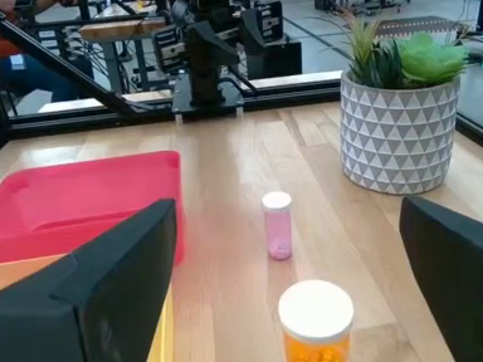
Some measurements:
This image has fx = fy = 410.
Tell me the width of the white cap near column 316, row 307 in the real world.
1: 4.4 cm 2: 2.2 cm 3: 0.6 cm 4: 1.1 cm
Answer: 1
